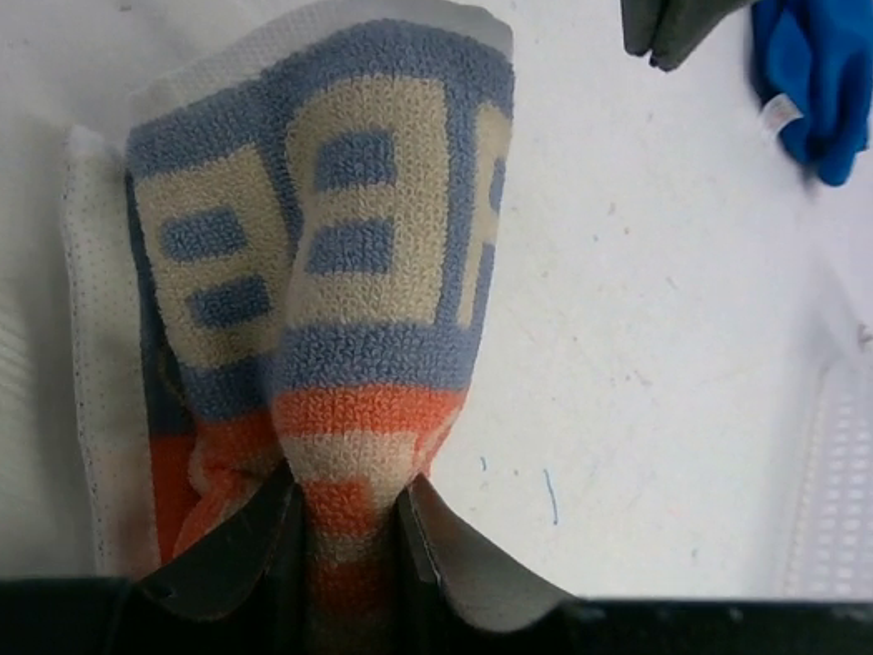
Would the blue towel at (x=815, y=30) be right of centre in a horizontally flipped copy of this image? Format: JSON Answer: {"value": "no"}
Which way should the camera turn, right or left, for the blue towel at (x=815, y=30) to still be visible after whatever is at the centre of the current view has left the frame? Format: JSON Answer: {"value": "right"}
